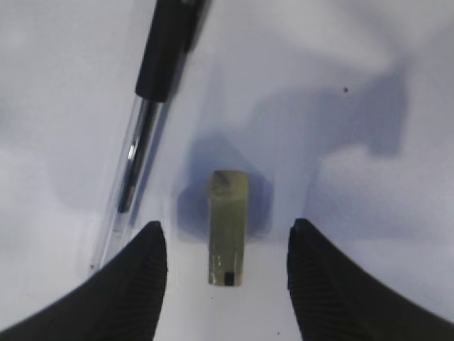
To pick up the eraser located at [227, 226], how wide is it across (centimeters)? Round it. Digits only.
1
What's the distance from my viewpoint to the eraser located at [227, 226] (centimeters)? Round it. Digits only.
11
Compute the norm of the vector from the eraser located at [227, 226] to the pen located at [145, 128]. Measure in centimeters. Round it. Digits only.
4
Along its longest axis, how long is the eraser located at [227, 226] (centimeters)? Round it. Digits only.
4
